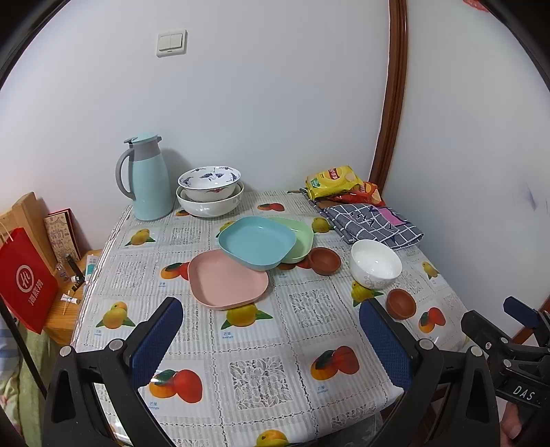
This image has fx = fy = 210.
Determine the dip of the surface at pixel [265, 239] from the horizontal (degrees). about 7°
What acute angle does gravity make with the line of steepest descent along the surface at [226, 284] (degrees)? about 87°
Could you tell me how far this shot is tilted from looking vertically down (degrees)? about 57°
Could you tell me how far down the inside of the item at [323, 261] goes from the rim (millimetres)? about 18 mm
